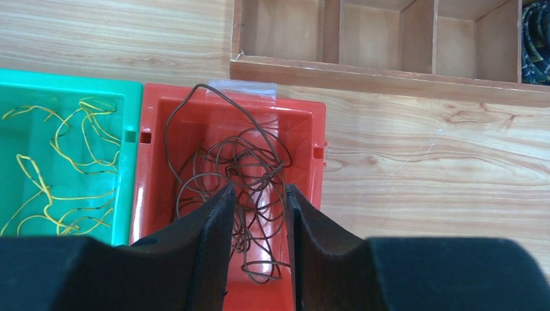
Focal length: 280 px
Is pixel <63, 118> at a shallower depth than pixel <216, 295>?
1. Yes
2. No
2. No

If I'm looking through this camera, how far away is pixel <470, 121>?
1. 40 millimeters
2. 151 millimeters
3. 293 millimeters
4. 77 millimeters
3. 293 millimeters

Does the camera see pixel <152, 133> from a shorter distance than pixel <254, 175>?
1. No
2. Yes
2. Yes

Estimate how far from the lens pixel <252, 294> is.
1. 239 millimeters
2. 120 millimeters
1. 239 millimeters

